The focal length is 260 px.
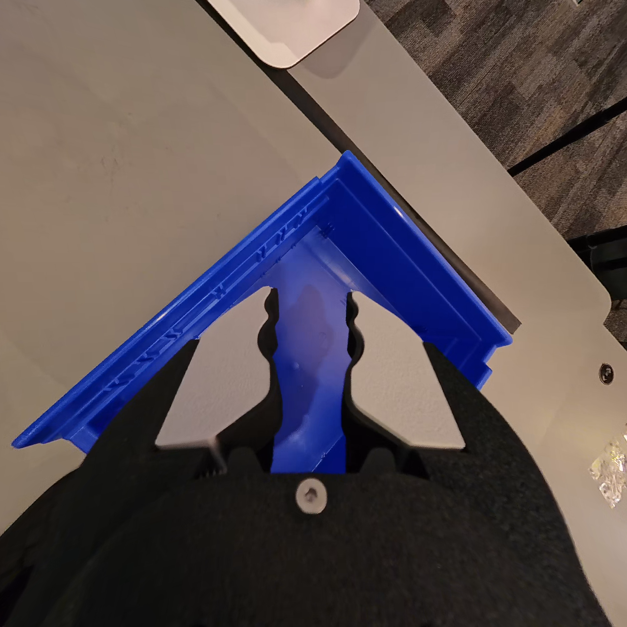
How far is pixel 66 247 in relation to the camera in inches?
9.44

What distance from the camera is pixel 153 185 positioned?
26.1cm

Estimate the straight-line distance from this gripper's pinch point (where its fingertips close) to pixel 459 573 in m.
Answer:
0.116

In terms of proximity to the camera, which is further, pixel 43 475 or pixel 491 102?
pixel 491 102

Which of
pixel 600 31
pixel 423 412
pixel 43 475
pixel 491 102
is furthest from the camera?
pixel 600 31

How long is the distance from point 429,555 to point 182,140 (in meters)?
0.350

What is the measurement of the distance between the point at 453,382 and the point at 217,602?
0.071 meters

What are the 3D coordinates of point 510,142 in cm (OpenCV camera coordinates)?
(100.7, -87.0, 134.1)

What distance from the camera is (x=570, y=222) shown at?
4.587ft

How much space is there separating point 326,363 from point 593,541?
53.0 centimetres

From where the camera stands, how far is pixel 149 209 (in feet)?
0.850

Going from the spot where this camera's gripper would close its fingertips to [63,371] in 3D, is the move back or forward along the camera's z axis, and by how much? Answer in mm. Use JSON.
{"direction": "forward", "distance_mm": 91}

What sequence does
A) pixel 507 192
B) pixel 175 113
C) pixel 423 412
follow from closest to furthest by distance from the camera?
1. pixel 423 412
2. pixel 175 113
3. pixel 507 192

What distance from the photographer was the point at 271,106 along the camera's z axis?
296mm

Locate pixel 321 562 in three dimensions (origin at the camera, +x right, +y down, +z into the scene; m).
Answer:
(0.001, 0.039, 0.041)

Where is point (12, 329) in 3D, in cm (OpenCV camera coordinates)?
(-25.9, 1.3, 22.7)

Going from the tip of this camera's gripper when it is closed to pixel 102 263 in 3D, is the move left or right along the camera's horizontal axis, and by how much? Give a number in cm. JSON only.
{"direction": "left", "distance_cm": 19.7}

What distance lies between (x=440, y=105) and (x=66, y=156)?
17.21 inches

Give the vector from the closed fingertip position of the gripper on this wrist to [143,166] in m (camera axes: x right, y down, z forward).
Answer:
(-0.167, -0.136, 0.117)

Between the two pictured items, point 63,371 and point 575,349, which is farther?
point 575,349

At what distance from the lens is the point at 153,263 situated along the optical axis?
25.7 centimetres

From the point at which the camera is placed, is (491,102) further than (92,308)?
Yes

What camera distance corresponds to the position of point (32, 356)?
0.750ft

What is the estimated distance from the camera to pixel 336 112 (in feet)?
1.037

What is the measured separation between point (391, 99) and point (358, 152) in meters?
0.090

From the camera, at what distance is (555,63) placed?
4.826 ft

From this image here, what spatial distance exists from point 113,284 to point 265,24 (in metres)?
0.331
